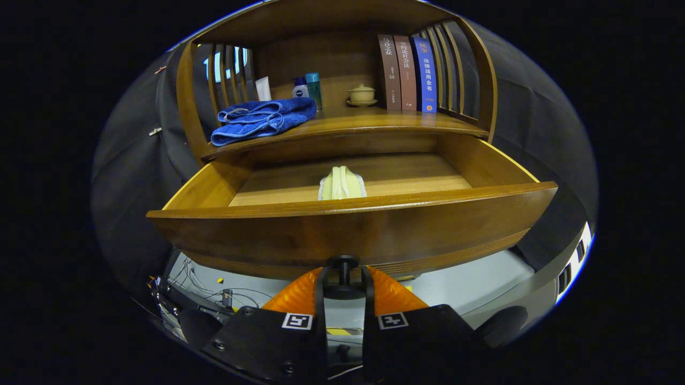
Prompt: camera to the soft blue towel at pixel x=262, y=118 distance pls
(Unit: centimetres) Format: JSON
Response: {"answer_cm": 24.4}

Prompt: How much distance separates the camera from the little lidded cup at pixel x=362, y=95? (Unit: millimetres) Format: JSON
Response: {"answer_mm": 382}

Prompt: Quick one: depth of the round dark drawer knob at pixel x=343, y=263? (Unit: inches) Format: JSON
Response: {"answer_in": 5.3}

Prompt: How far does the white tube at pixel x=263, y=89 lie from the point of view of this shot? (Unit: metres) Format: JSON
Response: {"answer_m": 0.358}

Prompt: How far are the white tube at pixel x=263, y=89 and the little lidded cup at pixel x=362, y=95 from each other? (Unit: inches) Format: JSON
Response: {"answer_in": 11.1}

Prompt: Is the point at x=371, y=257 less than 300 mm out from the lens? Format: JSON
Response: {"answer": true}

